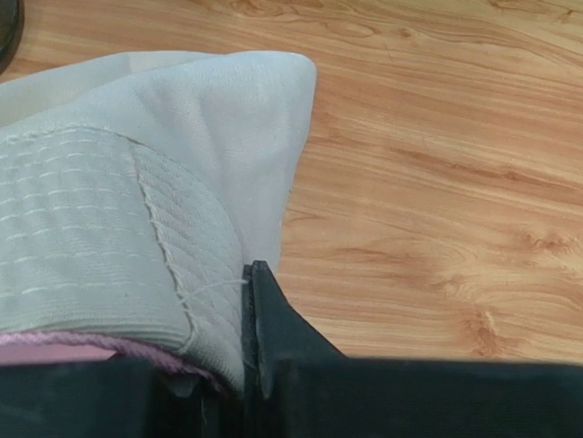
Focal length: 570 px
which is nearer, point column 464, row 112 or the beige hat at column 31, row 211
beige hat at column 31, row 211
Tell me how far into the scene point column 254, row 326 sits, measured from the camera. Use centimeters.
9.9
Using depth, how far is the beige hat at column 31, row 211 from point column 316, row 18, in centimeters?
45.8
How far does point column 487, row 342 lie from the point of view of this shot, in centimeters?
50.5
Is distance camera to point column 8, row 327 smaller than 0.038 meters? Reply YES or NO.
NO
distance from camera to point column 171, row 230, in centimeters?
9.9
